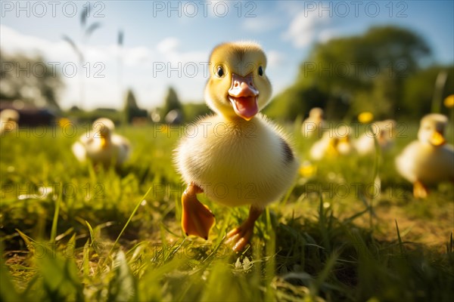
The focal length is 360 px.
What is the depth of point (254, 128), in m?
0.27
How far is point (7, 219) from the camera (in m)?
0.32
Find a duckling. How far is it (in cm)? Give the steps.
Position in the image: (234, 146)
Edges: (227, 242), (245, 41)
Apparent span = √((245 − 227)² + (242 − 41)²) = 202 px
Real span ≈ 15.0 cm
Distance from the camera = focal length × real span ÷ apparent span = 360 × 15.0 ÷ 202 = 26.7 cm
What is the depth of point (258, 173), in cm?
25.8
